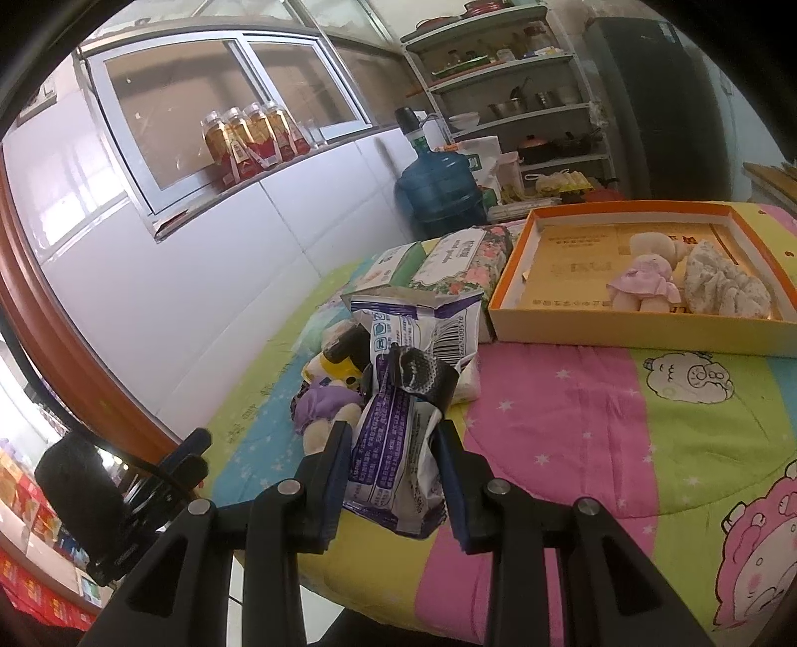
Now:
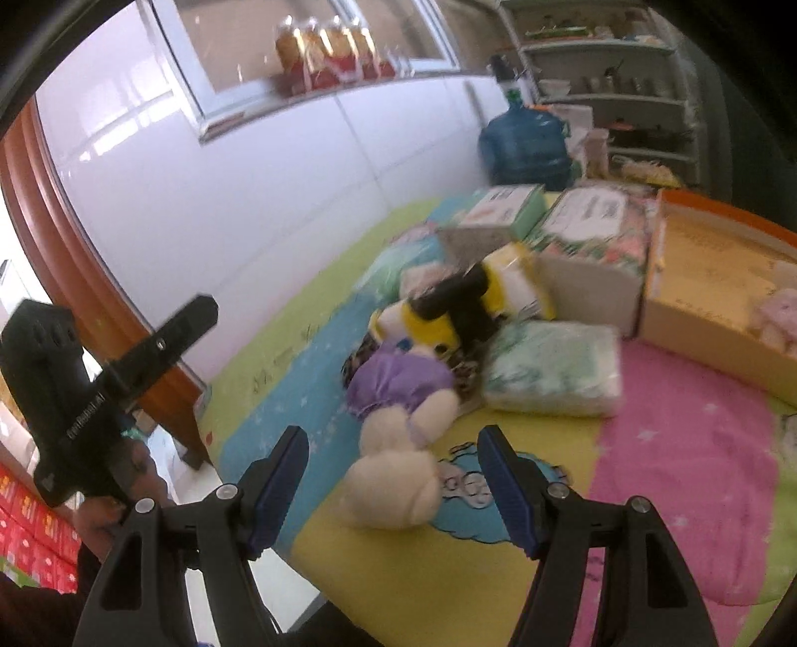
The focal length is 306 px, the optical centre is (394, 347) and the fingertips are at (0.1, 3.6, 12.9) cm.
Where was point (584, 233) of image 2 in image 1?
[440, 275]
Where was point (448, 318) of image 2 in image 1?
[350, 358]
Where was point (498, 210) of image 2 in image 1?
[381, 272]
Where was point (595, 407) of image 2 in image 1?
[457, 395]
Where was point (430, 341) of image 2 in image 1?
[342, 376]
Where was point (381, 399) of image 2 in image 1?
[312, 418]
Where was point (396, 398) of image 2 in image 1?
[321, 415]
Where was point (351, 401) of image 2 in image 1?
[296, 425]
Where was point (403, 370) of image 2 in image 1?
[325, 397]
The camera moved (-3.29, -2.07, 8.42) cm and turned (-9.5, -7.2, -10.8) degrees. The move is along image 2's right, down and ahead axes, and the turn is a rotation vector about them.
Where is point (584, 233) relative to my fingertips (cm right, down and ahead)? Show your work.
Same point in image 1: (440, 275)
Lens distortion: too large to triangulate
Estimated depth ≈ 15.4 cm
Right of the camera ≈ 11.8 cm
Down from the camera ≈ -7.1 cm
Offset = (right, down, depth) − fingertips = (11.8, -7.1, 15.4) − (0.1, 3.6, 12.9) = (11.7, -10.7, 2.5) cm
If I closed now, would that point be between the fingertips? no
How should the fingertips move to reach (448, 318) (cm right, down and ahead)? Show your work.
Same point in image 1: (350, 358)
Lens distortion: small
Corrected for the turn = (350, 358) rotated by (9.5, 7.2, 10.8) degrees = (392, 303)
Parallax in x = 392 − 448 = -56 px
Pixels from centre = 392 − 394 = -2 px
Depth = (focal length × move right − pixels from centre × move ahead) ÷ parallax = (306 × (-3.29) − (-2) × 8.42) ÷ (-56) = (-1006.74 − (-16.84)) ÷ (-56) = -989.9 ÷ (-56) = 17.7 cm
Right of the camera = (x − centre x) × depth ÷ focal length = (448 − 394) × 17.7 ÷ 306 = 3.1 cm
Down from the camera = (y − centre y) × depth ÷ focal length = (318 − 347) × 17.7 ÷ 306 = -1.7 cm
Offset = (right, down, depth) − fingertips = (3.1, -1.7, 17.7) − (0.1, 3.6, 12.9) = (3.0, -5.3, 4.8) cm
If I closed now, would that point be between the fingertips? no
